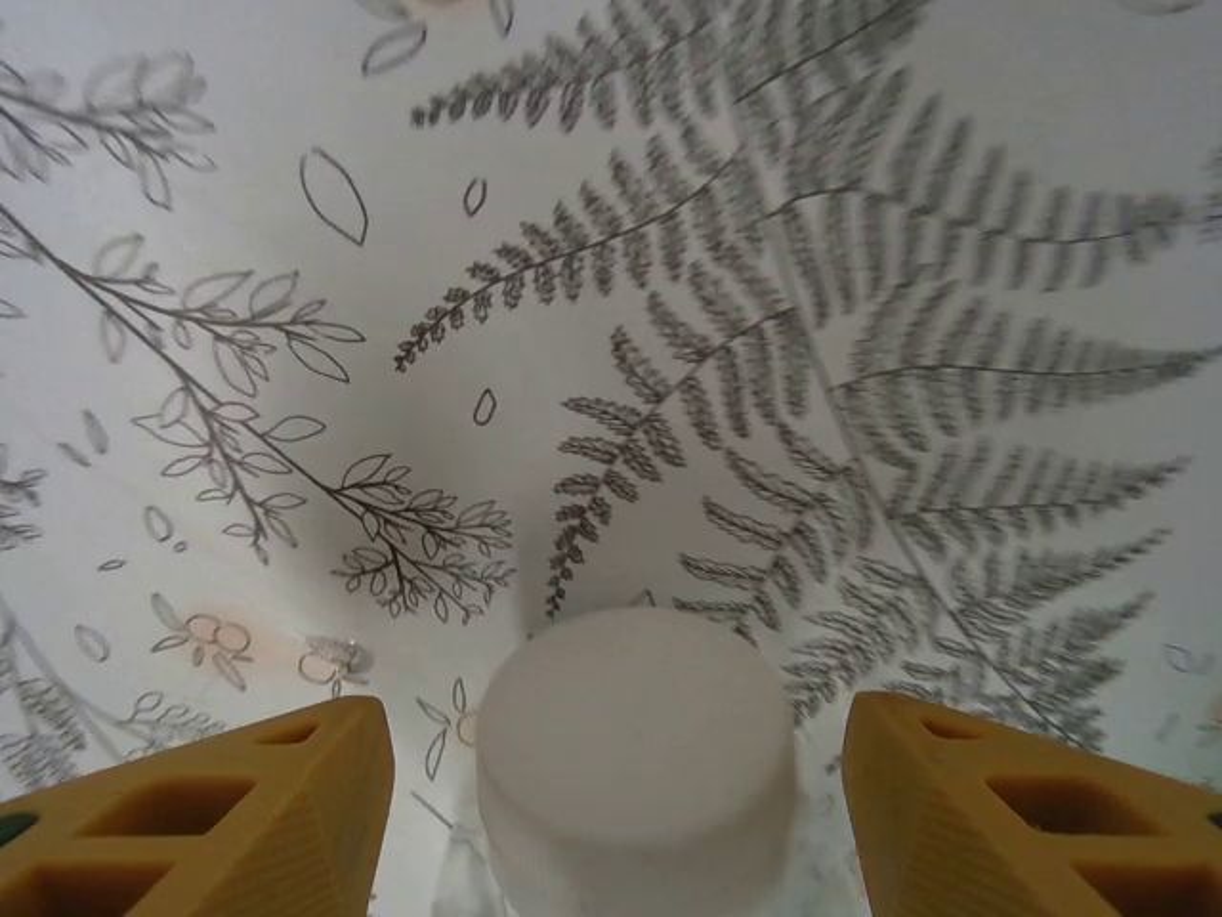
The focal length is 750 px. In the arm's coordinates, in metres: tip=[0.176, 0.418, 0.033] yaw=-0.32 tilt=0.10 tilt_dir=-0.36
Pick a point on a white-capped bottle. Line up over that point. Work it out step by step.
White-capped bottle: at (636, 755)
Going straight down, the gripper lands at: (617, 731)
Error right in the image ≈ 0.002 m
Error up in the image ≈ 0.002 m
Image right, in the arm's axes = (cos(yaw), sin(yaw)) = (cos(-0.32), sin(-0.32)) = (0.949, -0.315)
Image up, in the arm's axes = (-sin(yaw), cos(yaw)) = (0.315, 0.949)
Move = error right · image right + error up · image up = 0.002 · (0.949, -0.315) + 0.002 · (0.315, 0.949) = (0.003, 0.001) m
Target = tip + move = (0.176, 0.418) + (0.003, 0.001) = (0.179, 0.419) m
Length of the move = √(0.003² + 0.001²) = 0.003 m
Lined up before moving (within 0.02 m)? 0.003 < 0.02, so yes
